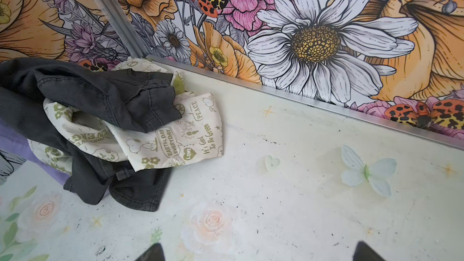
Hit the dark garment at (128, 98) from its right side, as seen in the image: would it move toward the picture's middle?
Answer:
no
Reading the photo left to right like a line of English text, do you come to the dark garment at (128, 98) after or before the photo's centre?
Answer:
before
